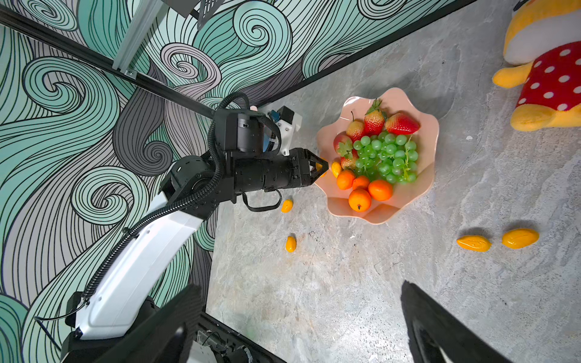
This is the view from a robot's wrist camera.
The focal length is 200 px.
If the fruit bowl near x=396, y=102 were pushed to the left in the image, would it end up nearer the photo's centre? yes
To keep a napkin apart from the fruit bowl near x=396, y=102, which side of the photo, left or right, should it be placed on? left
